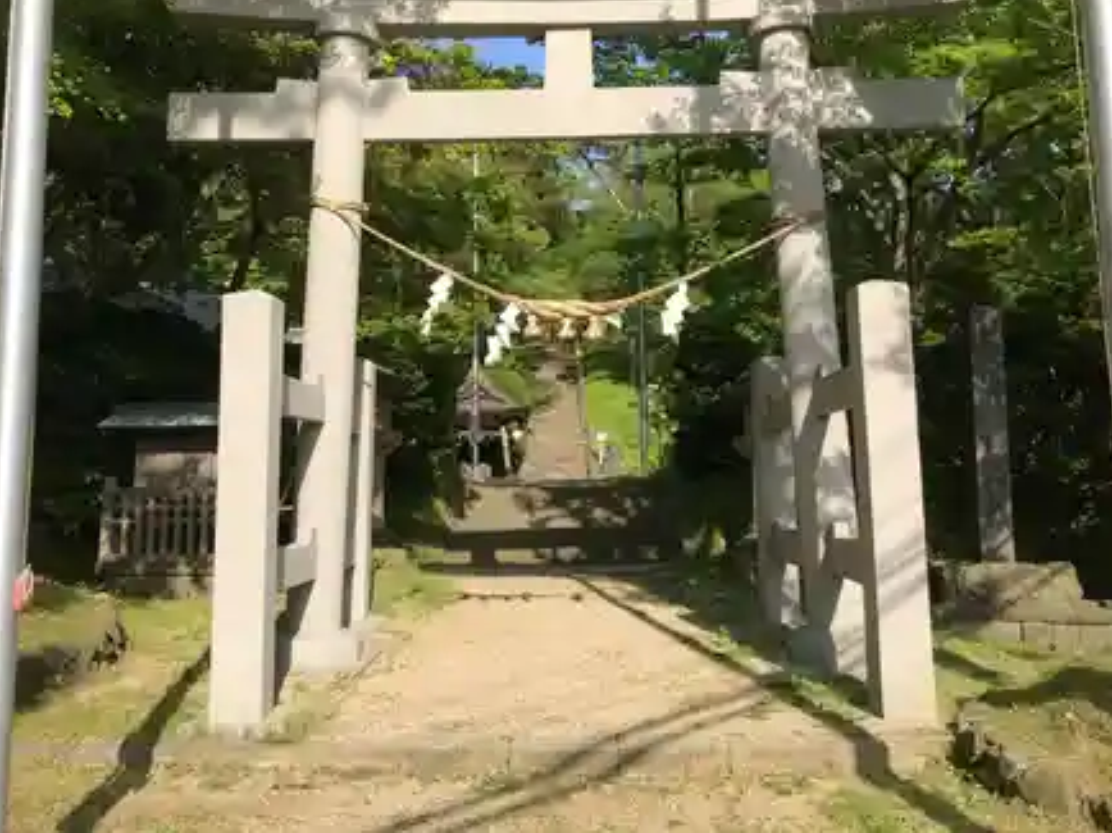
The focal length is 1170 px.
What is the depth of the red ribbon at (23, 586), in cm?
391.1
